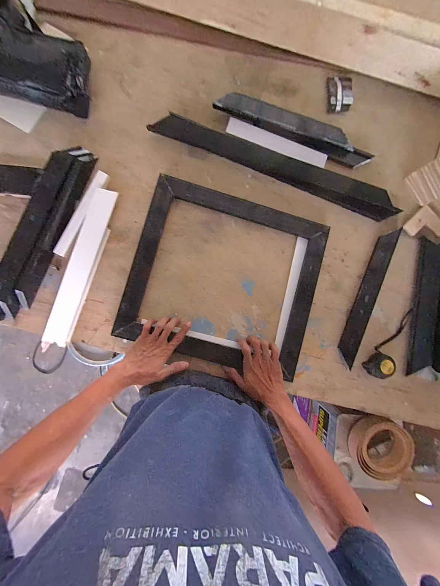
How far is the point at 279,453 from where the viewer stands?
0.529 m

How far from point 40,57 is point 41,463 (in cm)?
78.0

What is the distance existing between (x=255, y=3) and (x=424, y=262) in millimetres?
790

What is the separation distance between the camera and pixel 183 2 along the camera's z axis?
55.9cm

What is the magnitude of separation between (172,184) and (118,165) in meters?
0.148

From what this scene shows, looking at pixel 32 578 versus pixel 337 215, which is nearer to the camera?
pixel 32 578

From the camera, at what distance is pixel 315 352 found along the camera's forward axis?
1.902ft

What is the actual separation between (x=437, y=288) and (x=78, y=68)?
101.1 cm

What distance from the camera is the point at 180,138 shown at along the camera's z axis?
567mm

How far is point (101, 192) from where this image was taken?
1.735 feet

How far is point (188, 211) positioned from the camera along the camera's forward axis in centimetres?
55.8

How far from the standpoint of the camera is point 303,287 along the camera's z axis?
1.876 ft

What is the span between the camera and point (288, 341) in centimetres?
56.2

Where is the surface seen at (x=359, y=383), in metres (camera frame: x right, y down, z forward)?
(0.362, 0.235, 0.570)

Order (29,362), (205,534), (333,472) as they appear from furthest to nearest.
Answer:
(29,362)
(333,472)
(205,534)

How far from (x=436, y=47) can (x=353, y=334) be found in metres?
0.745

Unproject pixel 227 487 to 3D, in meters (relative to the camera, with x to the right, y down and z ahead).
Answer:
(0.009, 0.215, 0.241)

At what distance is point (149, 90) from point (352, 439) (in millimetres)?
1167

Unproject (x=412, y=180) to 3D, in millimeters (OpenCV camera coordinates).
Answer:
(533, -313, 609)

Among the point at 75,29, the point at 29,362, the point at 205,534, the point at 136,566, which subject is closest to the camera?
the point at 136,566

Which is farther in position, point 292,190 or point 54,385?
point 54,385

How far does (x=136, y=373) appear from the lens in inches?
17.79

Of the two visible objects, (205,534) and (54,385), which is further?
(54,385)
